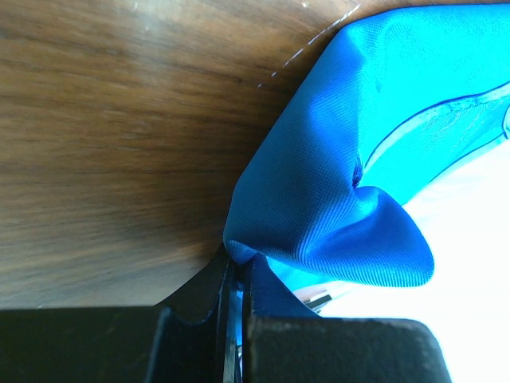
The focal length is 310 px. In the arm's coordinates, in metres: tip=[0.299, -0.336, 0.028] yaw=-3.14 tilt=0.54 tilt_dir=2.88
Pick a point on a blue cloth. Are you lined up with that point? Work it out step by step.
Blue cloth: at (404, 96)
Where the gripper would land: (229, 223)
Error right in the picture ≈ 0.086 m
Error up in the picture ≈ 0.049 m
Picture right, in the arm's axes = (cos(yaw), sin(yaw)) = (cos(-3.14), sin(-3.14)) = (-1.000, -0.002)
Picture up, in the arm's axes = (-sin(yaw), cos(yaw)) = (0.002, -1.000)
Move = error right × picture right + error up × picture up = 0.086 × (-1.000, -0.002) + 0.049 × (0.002, -1.000) = (-0.086, -0.049) m
New position = tip + move = (0.299, -0.336) + (-0.086, -0.049) = (0.213, -0.385) m
Length of the move = √((-0.086)² + (-0.049)²) = 0.099 m
Lined up (within 0.02 m)? 0.099 ≥ 0.02, so no
